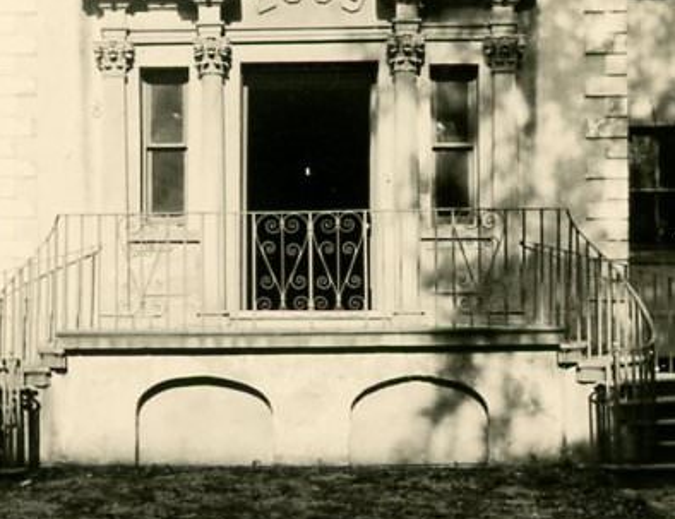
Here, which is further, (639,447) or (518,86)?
(518,86)

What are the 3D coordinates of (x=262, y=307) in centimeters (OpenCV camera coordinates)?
(-83, 53, 1392)

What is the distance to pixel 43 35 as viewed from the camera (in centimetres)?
1361

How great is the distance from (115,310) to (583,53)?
19.1 feet

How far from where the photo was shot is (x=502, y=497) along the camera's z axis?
429 inches

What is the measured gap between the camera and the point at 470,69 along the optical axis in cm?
1376

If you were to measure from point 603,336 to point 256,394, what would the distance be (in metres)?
3.60

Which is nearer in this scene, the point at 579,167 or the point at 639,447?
the point at 639,447

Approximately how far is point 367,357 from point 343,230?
2207 mm

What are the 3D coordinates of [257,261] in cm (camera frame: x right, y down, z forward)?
(-88, 2, 1372)

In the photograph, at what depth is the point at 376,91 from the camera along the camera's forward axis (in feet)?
44.7

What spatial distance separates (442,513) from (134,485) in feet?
9.36

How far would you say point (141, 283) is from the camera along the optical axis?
13.3 m

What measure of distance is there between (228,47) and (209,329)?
3.25 m

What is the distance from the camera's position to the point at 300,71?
13.7 m

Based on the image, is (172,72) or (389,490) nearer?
(389,490)

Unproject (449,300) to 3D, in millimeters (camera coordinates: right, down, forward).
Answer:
(1190, 434, 13454)

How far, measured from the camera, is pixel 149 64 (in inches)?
533

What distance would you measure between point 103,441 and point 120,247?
231 centimetres

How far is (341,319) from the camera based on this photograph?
12437mm

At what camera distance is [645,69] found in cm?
1579
